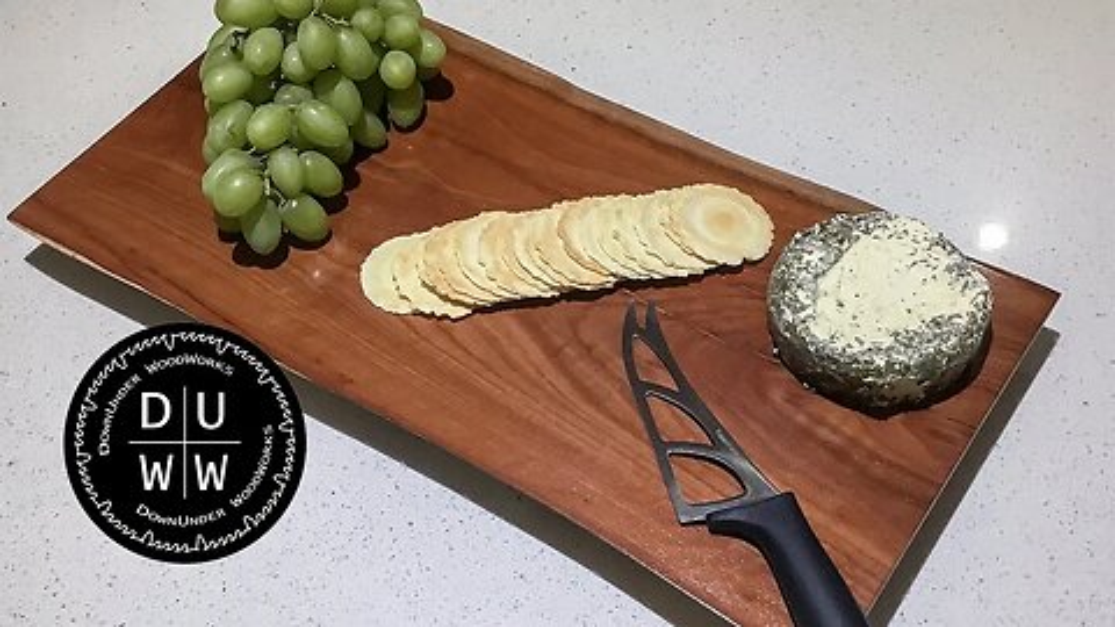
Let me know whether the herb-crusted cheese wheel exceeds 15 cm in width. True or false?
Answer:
false
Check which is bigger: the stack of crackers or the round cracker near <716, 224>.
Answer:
the stack of crackers
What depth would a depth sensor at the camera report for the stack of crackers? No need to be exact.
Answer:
110 cm
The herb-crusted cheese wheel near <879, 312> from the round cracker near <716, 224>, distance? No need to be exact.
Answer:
11 cm
